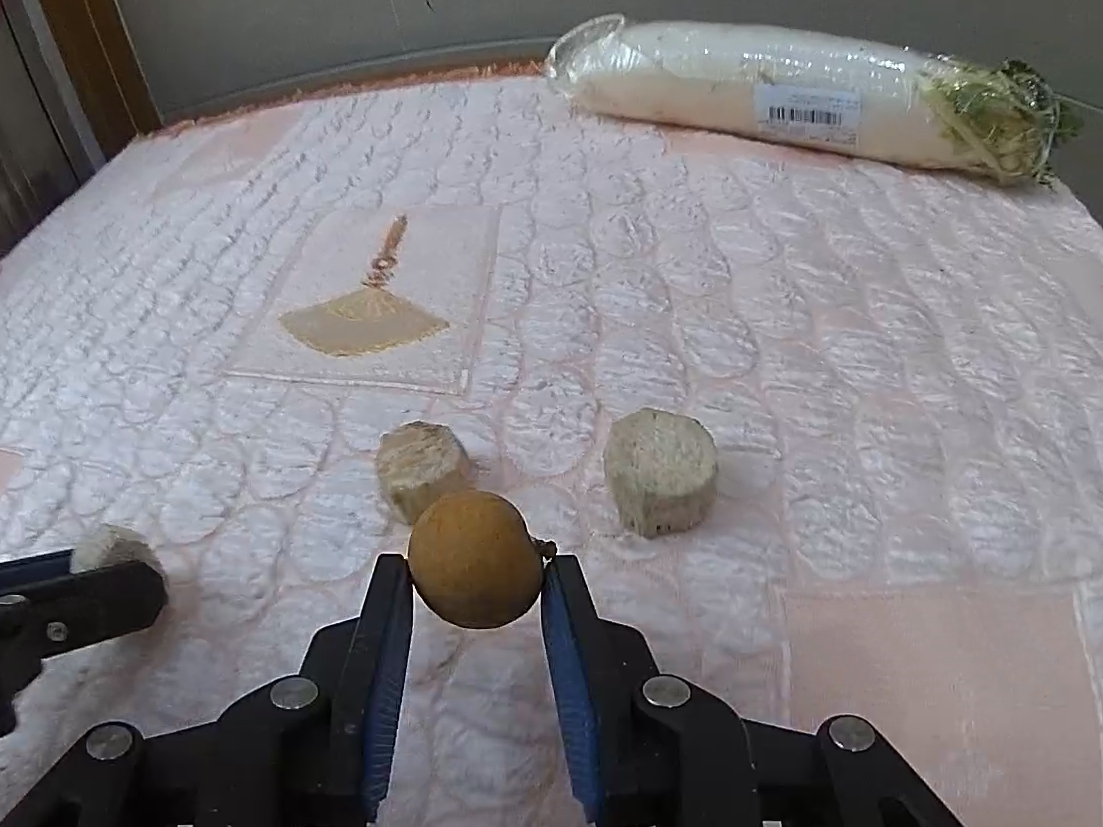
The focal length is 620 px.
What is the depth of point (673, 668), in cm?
13.0
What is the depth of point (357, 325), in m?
0.243
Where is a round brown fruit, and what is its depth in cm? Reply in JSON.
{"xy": [473, 555], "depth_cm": 10.7}
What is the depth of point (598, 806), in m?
0.063
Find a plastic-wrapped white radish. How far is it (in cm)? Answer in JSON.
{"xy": [757, 81], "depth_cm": 26.3}
